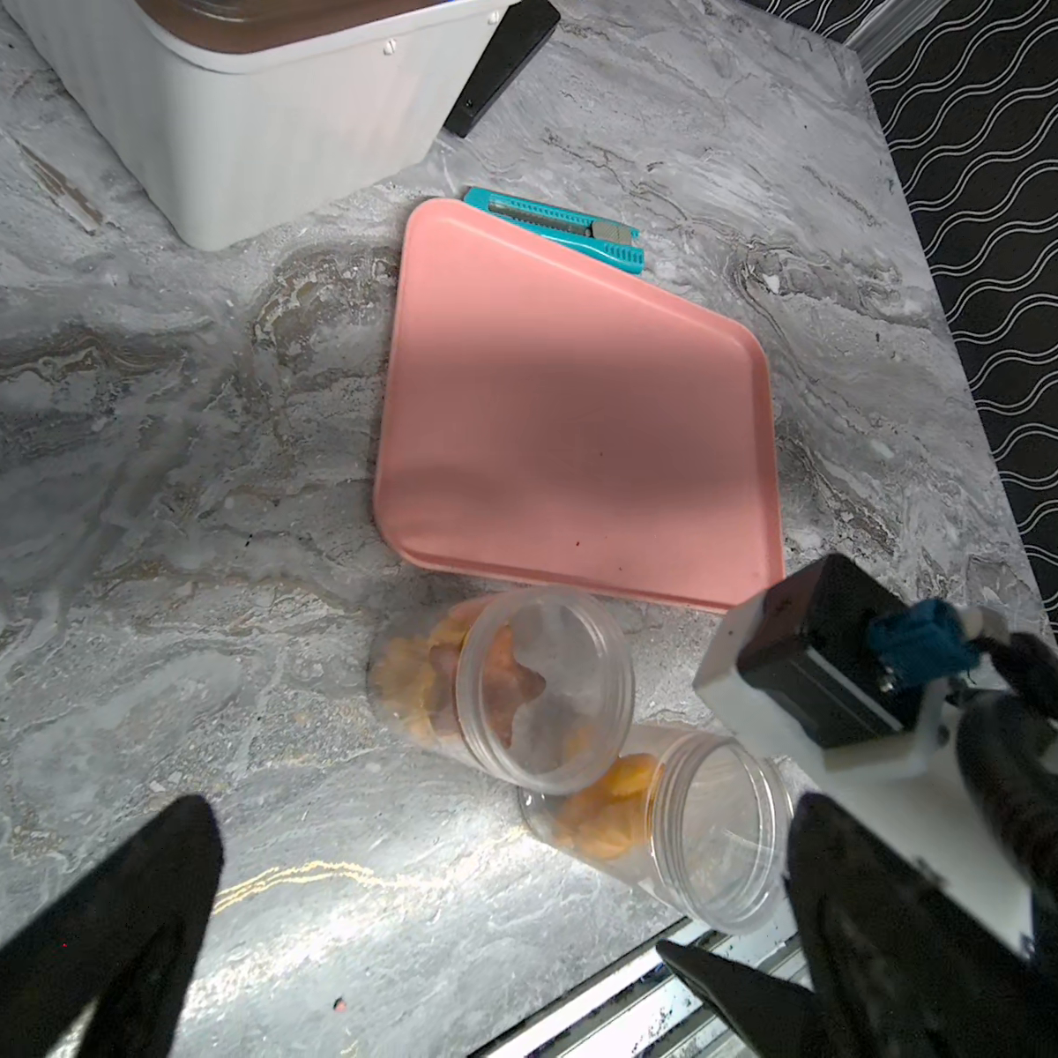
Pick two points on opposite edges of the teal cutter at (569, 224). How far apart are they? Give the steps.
Physical size ~ 12.6 cm
Edges: (483, 188), (644, 256)
Size in pixels = sqrt((644 - 483)**2 + (256 - 188)**2) = 175 px
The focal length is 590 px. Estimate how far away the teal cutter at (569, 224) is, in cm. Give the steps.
Depth = focal length * physical size / size in pixels = 590 * 12.6 / 175 = 42.5 cm
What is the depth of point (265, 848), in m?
0.258
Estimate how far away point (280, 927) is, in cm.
25.4
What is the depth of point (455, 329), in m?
0.361
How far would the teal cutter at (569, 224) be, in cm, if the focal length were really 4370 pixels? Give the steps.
Depth = focal length * physical size / size in pixels = 4370 * 12.6 / 175 = 314.6 cm
